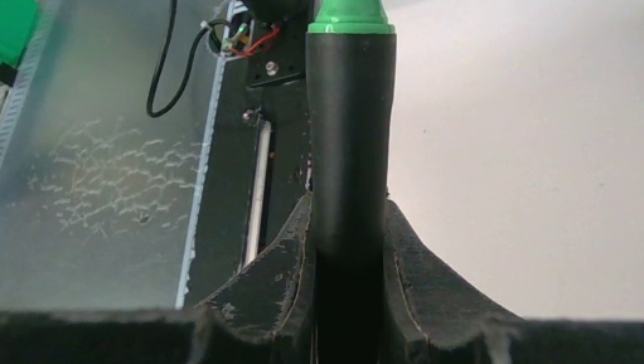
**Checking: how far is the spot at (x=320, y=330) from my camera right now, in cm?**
Approximately 11.0 cm.

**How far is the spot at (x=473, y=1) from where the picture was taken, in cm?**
Approximately 48.8 cm.

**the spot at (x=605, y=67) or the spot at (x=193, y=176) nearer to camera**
The spot at (x=605, y=67).

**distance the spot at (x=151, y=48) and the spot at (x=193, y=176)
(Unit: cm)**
Approximately 22.2 cm.

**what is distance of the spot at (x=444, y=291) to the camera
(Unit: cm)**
Approximately 8.5 cm.

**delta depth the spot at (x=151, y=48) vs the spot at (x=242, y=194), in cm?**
Approximately 16.6 cm.

